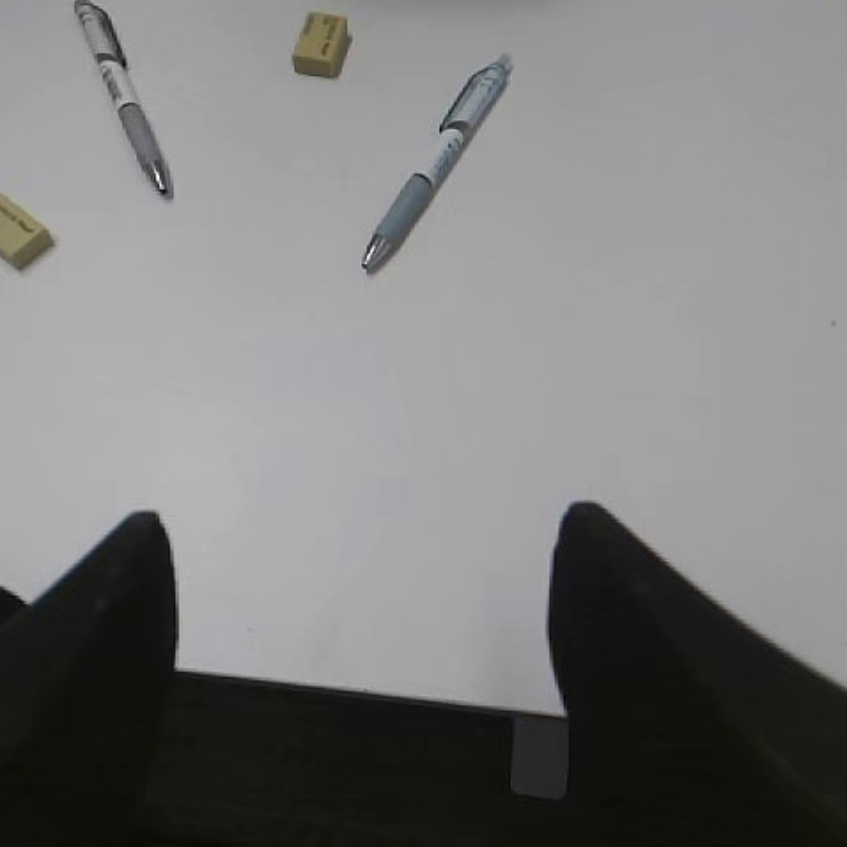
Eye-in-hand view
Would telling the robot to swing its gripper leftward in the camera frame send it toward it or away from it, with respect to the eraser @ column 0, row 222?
toward it
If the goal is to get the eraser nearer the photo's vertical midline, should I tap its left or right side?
left
